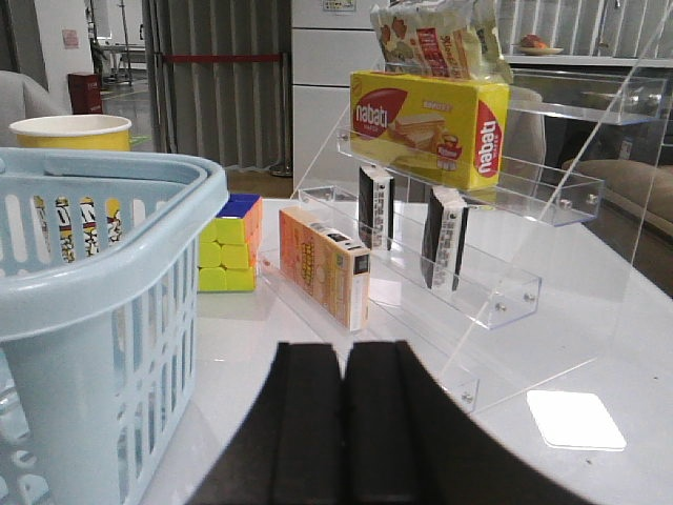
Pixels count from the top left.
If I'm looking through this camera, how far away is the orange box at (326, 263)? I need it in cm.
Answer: I'd say 51 cm.
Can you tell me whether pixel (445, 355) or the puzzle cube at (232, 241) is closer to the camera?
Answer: Pixel (445, 355) sits closer.
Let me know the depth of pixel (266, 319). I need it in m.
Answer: It's 0.53 m away.
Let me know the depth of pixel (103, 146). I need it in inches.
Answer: Roughly 21 in.
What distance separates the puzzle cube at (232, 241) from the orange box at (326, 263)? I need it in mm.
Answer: It comes to 111 mm.
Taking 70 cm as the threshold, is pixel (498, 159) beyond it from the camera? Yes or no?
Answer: No.
